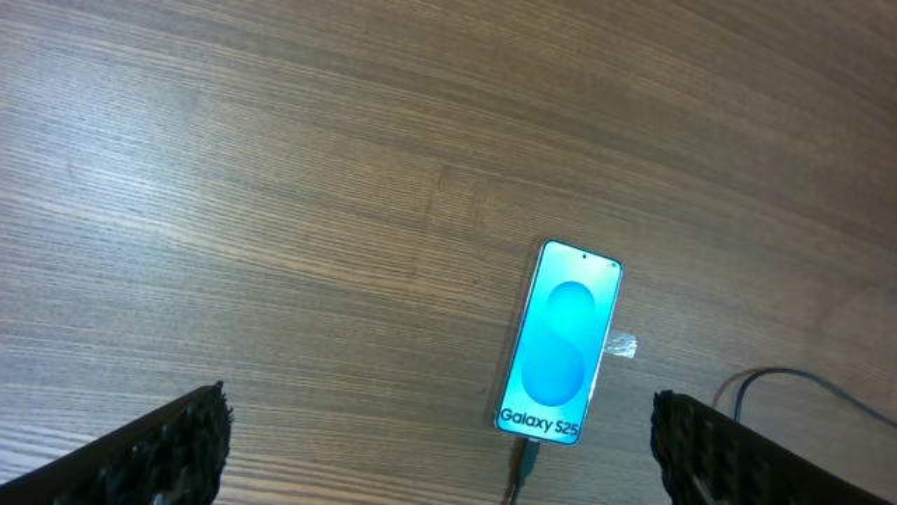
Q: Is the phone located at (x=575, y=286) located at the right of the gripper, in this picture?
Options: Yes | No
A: Yes
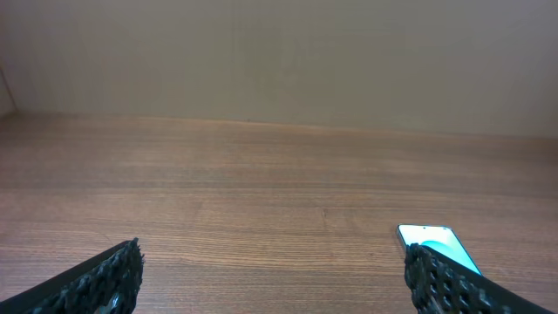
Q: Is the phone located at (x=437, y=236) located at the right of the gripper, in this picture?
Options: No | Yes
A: Yes
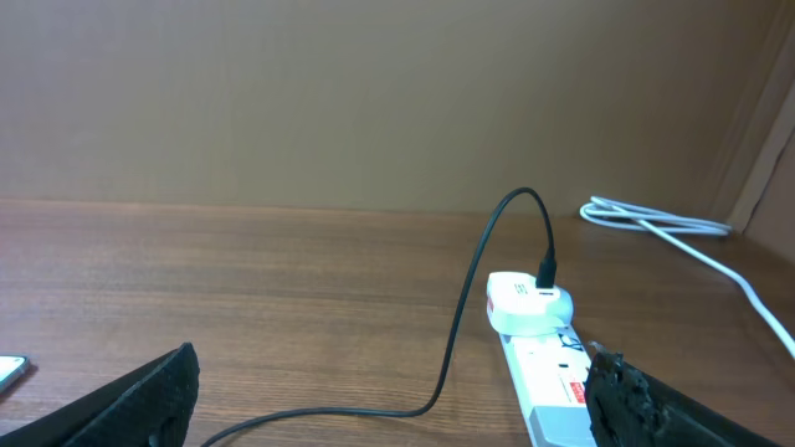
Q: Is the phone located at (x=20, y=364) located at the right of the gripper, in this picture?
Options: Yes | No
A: No
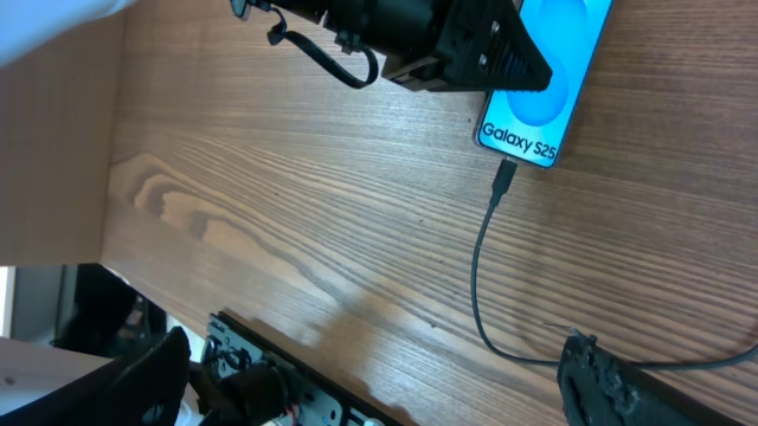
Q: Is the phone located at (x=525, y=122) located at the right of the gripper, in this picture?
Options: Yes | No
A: Yes
